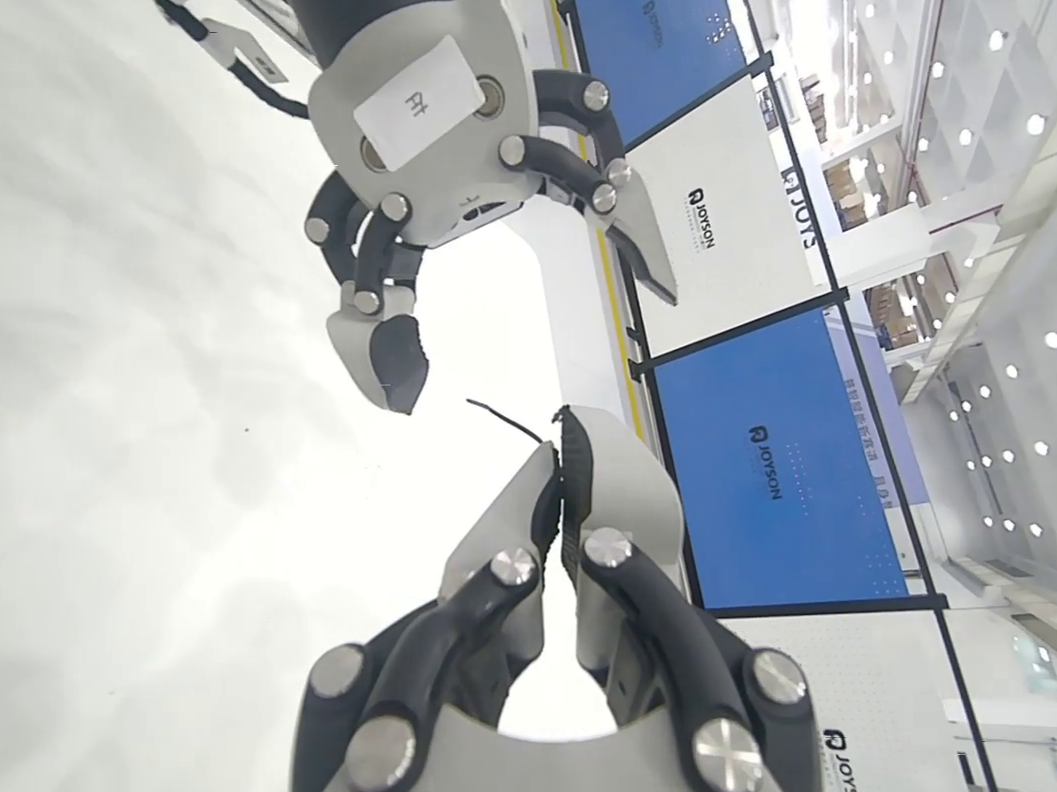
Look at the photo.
Input: What's your best estimate of how long the white label at <435, 92> is in cm? A rough figure will do. Reply in plain English.
Output: The physical length of the white label at <435, 92> comes to roughly 4 centimetres.
Input: Let me know the depth of the white label at <435, 92>. In cm, please. A rough figure will do. Reply in plain English.
Output: The white label at <435, 92> is at a depth of 14 centimetres.
